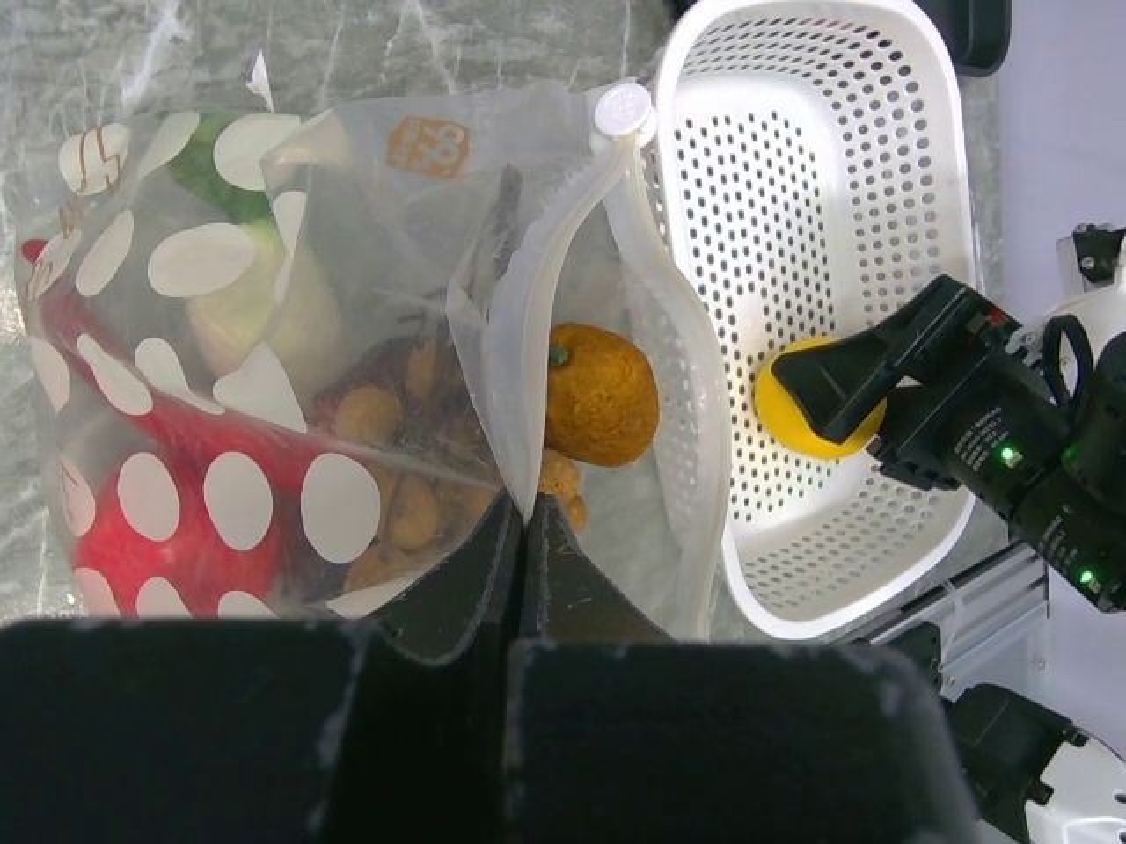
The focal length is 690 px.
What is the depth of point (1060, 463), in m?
0.300
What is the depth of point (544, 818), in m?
0.028
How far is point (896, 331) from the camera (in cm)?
34.7
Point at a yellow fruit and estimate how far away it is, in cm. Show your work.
Pixel: (604, 405)
Edge pixels: (600, 465), (605, 331)
Apparent size = sqrt((605 - 600)**2 + (465 - 331)**2) = 134 px
Actual size ~ 4.8 cm
Distance = focal length * actual size / apparent size = 690 * 4.8 / 134 = 24.7 cm
